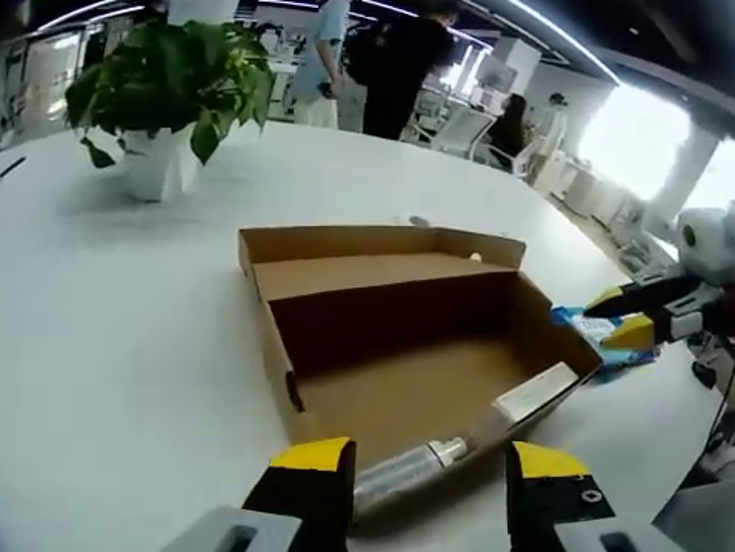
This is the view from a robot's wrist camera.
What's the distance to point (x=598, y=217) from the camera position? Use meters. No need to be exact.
3.59
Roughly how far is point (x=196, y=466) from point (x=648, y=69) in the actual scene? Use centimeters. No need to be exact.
528
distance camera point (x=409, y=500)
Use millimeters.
208
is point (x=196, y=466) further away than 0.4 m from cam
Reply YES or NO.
NO
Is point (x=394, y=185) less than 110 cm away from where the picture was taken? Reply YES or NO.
YES
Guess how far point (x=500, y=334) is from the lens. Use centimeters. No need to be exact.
37
